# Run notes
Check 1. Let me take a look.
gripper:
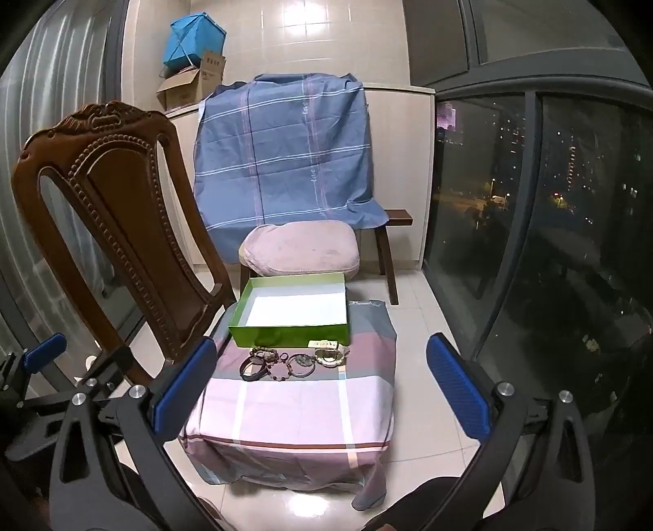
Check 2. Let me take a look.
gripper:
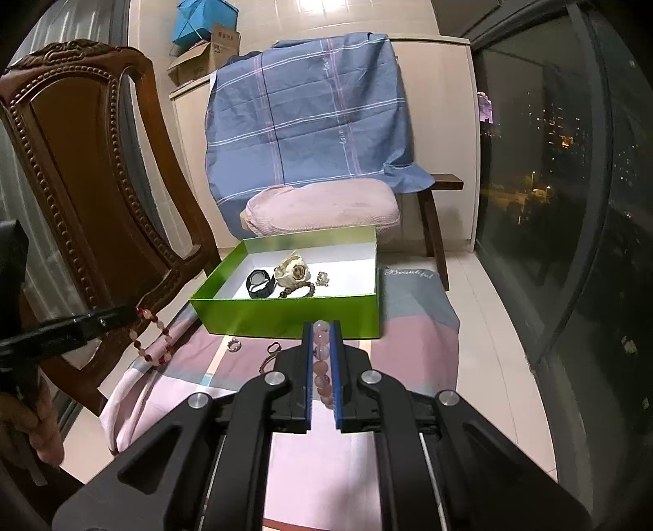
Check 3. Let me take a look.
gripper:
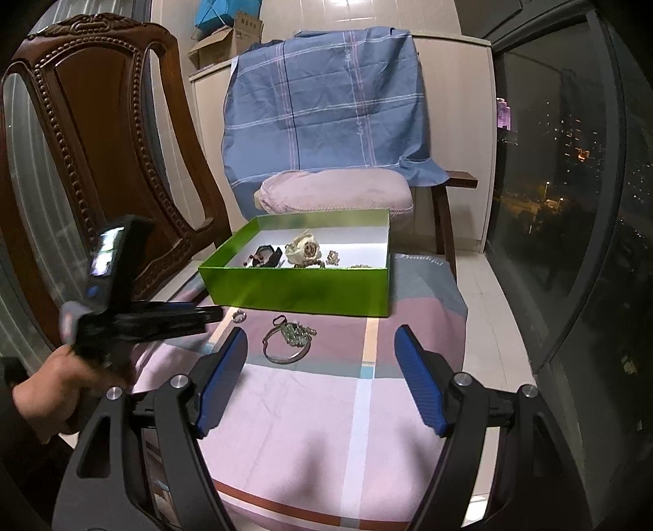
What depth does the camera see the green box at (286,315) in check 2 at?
~31.2 centimetres
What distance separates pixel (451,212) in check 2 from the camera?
~110.8 centimetres
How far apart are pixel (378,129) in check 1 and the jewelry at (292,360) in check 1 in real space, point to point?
~113.3 centimetres
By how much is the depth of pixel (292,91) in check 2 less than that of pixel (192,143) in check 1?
27.8 centimetres
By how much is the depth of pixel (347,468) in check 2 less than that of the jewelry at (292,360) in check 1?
35.6 centimetres
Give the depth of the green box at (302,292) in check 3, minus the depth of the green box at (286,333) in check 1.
-22.0 centimetres
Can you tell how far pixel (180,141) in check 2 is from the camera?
~116.2 centimetres
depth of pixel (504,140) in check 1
~60.1 centimetres
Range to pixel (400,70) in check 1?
~123.0 centimetres
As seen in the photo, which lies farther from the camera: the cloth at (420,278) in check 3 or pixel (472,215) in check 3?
pixel (472,215) in check 3
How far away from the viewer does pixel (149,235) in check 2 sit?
~33.9 centimetres
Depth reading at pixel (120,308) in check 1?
~106.8 centimetres
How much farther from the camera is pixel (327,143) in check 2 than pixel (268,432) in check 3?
81.2 centimetres
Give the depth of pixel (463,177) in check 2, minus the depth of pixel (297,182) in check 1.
-23.9 centimetres
